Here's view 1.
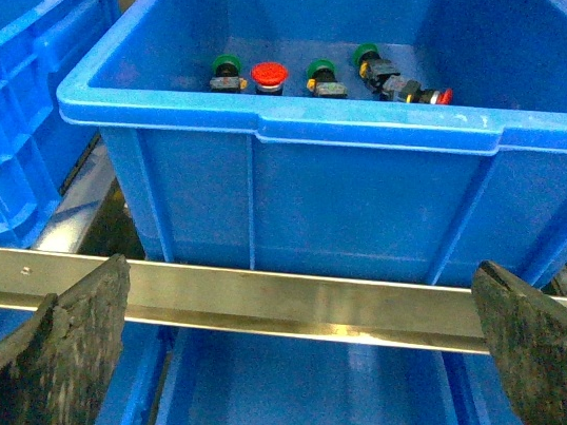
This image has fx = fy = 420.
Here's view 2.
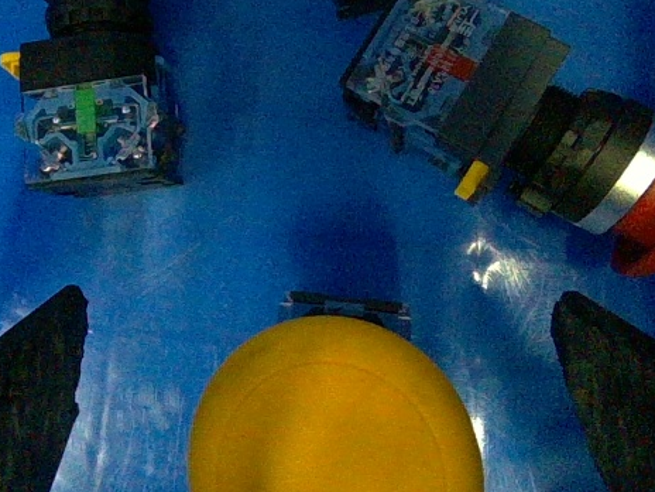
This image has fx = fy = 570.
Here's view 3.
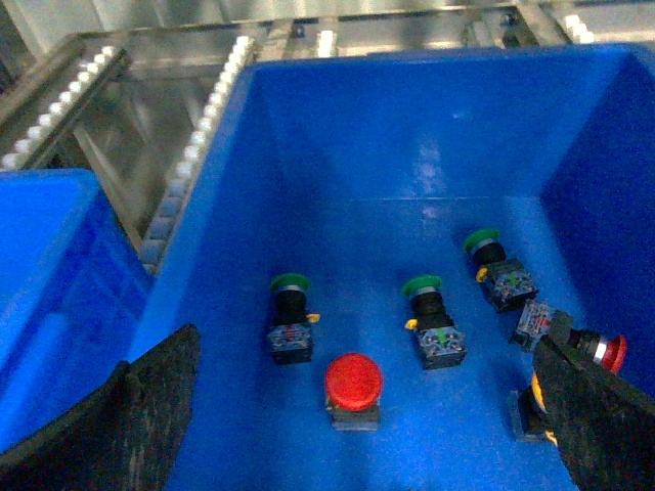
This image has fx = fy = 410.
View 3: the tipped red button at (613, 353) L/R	Right
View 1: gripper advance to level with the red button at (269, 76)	43 cm
